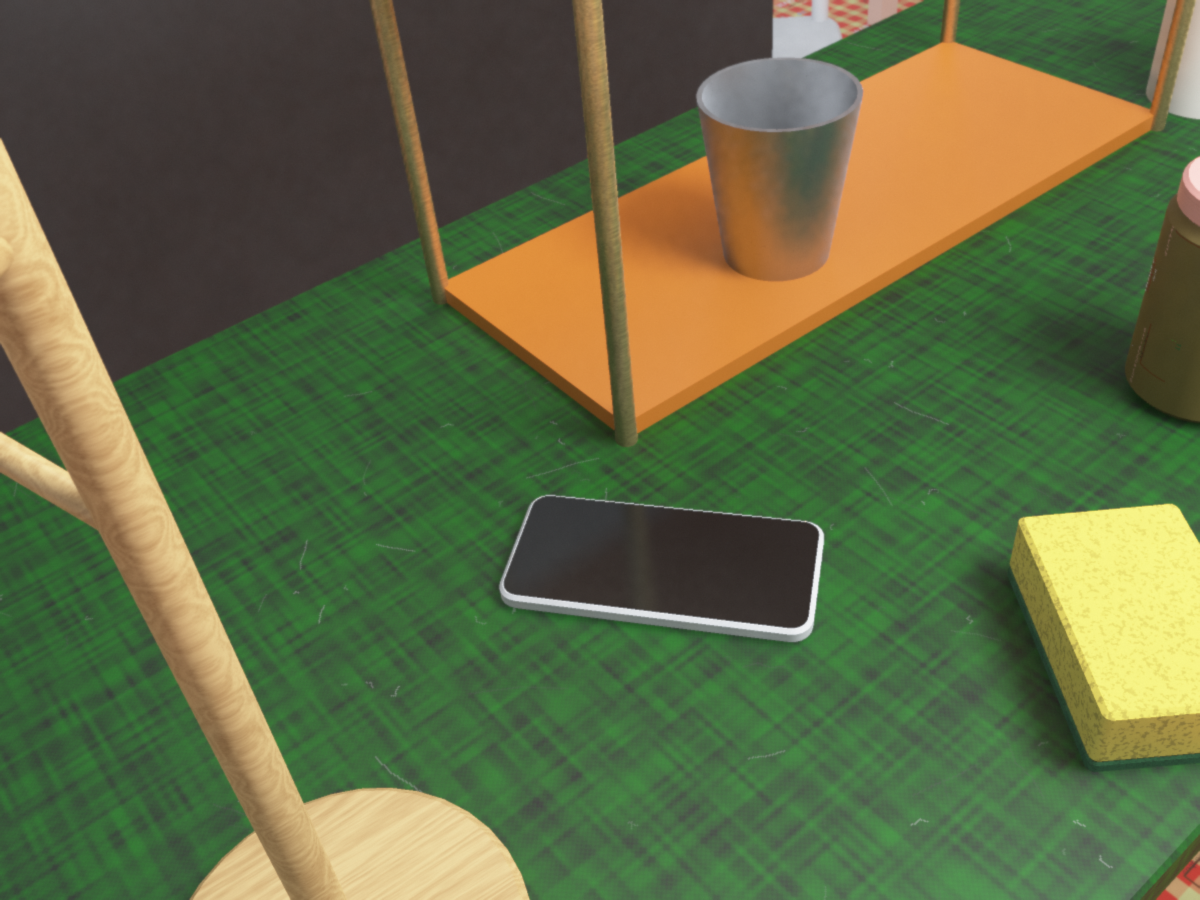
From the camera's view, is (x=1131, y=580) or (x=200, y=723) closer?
(x=200, y=723)

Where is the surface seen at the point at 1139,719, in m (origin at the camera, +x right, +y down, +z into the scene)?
(0.196, 0.098, 0.432)

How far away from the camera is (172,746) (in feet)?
1.64

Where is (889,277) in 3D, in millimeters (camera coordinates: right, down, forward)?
(170, -101, 700)

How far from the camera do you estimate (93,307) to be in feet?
3.40

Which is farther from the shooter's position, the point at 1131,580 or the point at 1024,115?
the point at 1024,115

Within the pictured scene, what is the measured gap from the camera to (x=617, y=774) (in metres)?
0.47

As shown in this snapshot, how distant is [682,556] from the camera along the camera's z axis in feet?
1.78

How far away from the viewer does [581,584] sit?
0.54 m

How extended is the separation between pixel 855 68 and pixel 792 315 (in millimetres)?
344

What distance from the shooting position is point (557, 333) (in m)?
0.68

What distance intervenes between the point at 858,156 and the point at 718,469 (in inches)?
12.14

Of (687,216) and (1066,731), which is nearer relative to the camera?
(1066,731)

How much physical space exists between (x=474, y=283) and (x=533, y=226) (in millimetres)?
86

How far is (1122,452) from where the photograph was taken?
0.58 metres

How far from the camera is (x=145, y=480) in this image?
26.1cm

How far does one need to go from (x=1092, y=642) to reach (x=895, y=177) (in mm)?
404

